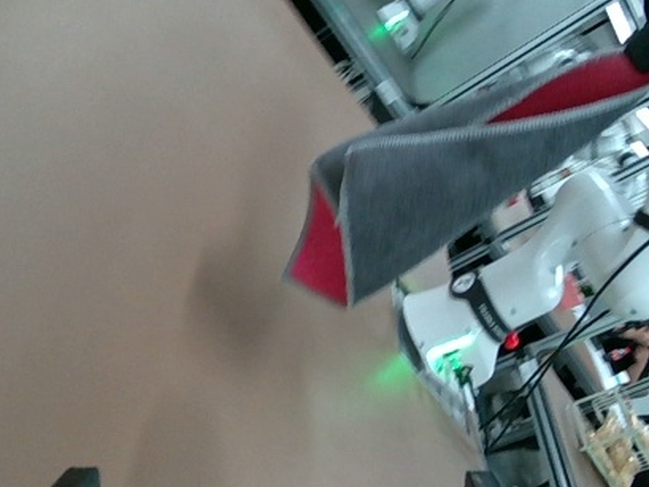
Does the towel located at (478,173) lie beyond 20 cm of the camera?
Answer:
Yes
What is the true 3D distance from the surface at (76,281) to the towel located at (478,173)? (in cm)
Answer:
31.4
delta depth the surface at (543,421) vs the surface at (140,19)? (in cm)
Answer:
89.7
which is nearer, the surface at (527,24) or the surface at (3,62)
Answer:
surface at (3,62)
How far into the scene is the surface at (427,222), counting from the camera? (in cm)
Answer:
47.5
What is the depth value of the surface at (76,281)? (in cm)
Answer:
46.7
